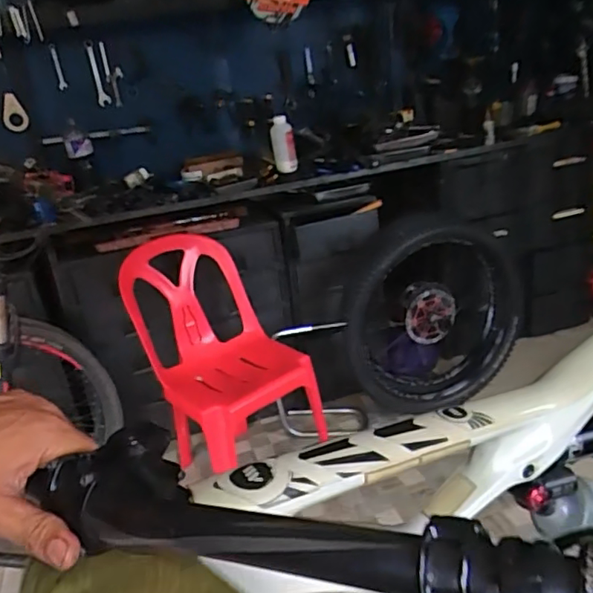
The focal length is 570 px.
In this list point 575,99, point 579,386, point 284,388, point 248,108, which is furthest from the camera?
point 575,99

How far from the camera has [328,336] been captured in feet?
6.64

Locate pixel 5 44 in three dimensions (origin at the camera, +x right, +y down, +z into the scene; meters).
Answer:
(-0.861, -0.746, 1.689)

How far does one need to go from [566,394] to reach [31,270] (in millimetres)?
1645

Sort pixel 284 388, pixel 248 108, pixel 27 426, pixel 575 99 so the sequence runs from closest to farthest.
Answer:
pixel 27 426, pixel 284 388, pixel 248 108, pixel 575 99

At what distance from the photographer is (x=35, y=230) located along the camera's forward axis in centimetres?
175.7

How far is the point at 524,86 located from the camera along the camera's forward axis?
7.898 feet

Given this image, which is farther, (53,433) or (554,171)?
(554,171)

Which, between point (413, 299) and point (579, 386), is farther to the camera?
point (413, 299)

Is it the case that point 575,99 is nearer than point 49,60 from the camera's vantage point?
No

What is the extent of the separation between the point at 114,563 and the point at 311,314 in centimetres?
172.5

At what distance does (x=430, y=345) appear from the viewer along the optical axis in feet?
6.72

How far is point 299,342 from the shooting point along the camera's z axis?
2.06m

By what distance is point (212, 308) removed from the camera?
77.80 inches

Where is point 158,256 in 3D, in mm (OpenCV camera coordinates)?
(-433, -125, 1795)

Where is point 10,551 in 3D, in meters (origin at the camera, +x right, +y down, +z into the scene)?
(-0.797, 0.712, 1.593)

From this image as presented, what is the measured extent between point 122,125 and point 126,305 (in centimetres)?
66.0

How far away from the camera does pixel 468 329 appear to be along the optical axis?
2030mm

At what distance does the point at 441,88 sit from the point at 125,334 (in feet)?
5.10

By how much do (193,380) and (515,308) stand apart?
1.16 meters

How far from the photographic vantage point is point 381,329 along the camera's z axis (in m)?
2.00

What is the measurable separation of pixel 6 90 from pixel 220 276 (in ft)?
2.98

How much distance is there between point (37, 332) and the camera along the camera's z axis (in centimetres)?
176.7
